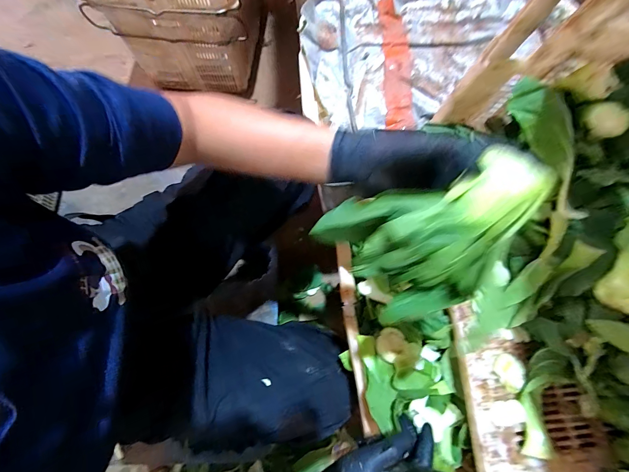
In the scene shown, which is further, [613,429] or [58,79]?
[613,429]

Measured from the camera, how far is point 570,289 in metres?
0.406

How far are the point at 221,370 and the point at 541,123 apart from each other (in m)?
0.588

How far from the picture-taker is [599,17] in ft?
1.139

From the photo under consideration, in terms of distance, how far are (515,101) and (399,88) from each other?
0.318 m

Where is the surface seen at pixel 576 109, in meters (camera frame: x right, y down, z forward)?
(0.372, -0.180, 0.412)

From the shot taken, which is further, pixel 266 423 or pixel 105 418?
pixel 266 423

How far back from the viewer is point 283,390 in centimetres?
48.0

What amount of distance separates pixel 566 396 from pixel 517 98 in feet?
1.490

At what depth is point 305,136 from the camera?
29.9cm

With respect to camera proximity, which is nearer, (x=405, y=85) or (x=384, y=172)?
(x=384, y=172)

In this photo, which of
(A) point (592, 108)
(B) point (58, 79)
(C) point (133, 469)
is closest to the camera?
(B) point (58, 79)

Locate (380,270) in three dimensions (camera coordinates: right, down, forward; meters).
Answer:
(0.062, 0.032, 0.271)

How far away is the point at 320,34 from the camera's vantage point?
0.686 meters

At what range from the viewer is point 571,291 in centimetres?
40.5

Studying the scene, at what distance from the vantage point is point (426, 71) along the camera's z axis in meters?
0.647

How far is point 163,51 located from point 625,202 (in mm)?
1341

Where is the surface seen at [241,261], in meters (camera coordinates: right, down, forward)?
(-0.254, 0.090, 1.013)

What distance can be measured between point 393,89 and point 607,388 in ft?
2.078

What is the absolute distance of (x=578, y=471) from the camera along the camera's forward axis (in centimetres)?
41.0

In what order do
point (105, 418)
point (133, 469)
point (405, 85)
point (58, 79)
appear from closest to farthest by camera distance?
point (58, 79)
point (105, 418)
point (405, 85)
point (133, 469)

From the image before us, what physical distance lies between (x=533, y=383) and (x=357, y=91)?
624mm

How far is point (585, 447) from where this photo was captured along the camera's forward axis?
42.9 centimetres
